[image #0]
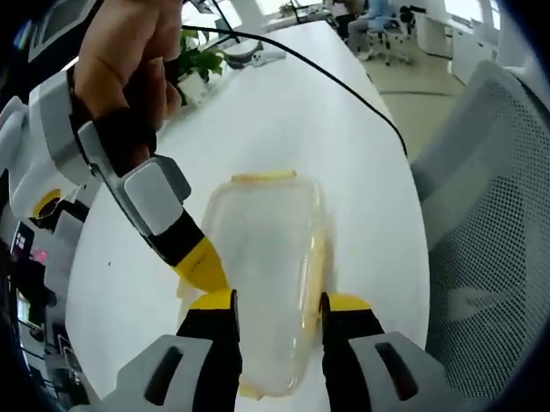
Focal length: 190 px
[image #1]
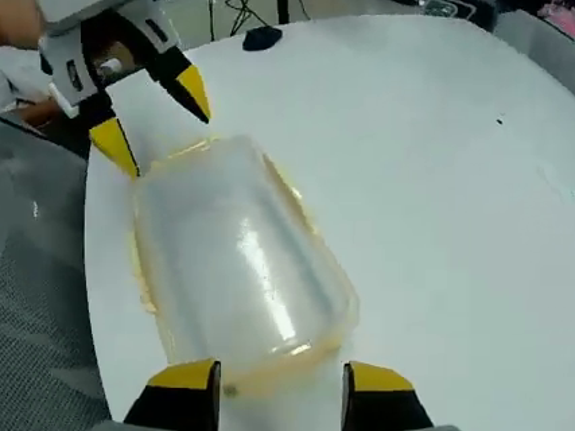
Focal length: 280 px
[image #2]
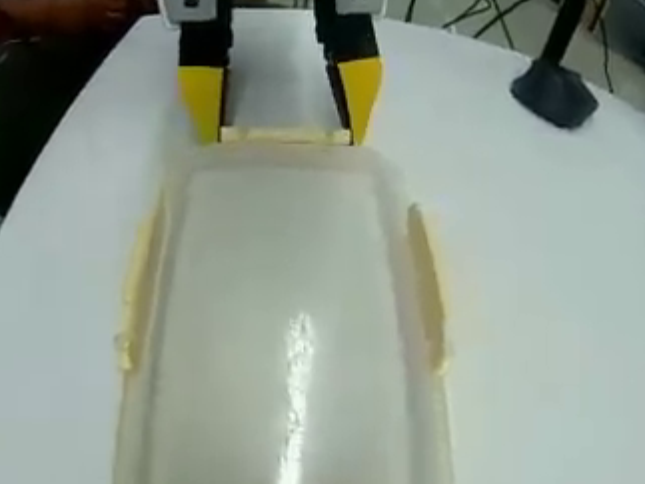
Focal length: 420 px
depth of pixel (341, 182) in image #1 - 28.0 cm
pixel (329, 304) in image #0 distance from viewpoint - 8.8 cm
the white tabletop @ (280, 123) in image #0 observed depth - 32.3 cm
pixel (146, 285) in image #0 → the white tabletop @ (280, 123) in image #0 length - 37.4 cm
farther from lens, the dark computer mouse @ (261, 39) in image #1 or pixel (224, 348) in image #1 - the dark computer mouse @ (261, 39) in image #1
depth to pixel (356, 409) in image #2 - 13.8 cm
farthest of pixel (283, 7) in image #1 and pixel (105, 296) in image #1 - pixel (283, 7) in image #1
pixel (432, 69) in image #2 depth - 30.3 cm
